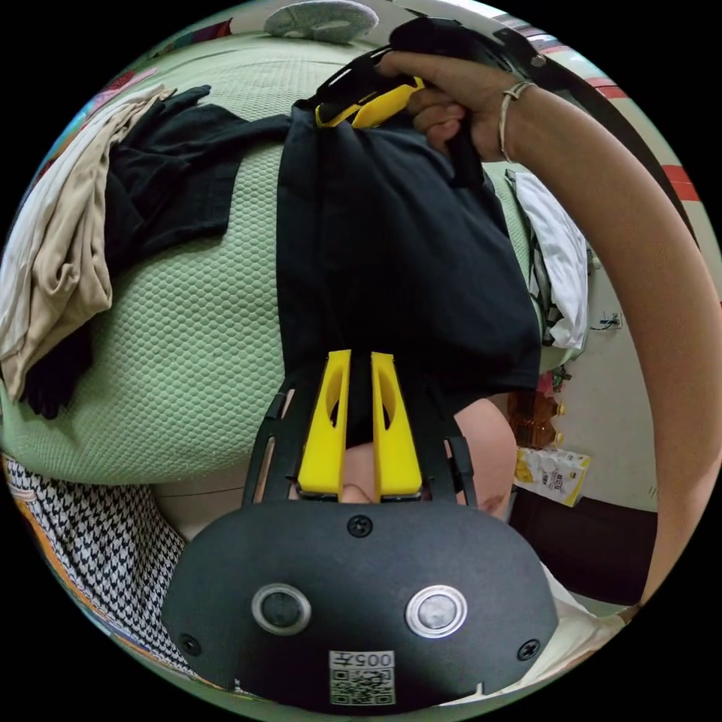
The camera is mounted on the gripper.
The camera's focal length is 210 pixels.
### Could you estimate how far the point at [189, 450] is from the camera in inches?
It's 5.6 in away.

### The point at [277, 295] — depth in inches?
Close to 6.3 in.

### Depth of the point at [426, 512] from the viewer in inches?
It's roughly 1.9 in from the lens.

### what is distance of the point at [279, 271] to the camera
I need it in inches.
Somewhere near 6.2 in.

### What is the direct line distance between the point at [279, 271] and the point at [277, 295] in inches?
0.8 in or so.

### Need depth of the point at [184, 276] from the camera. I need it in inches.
It's roughly 4.9 in from the lens.

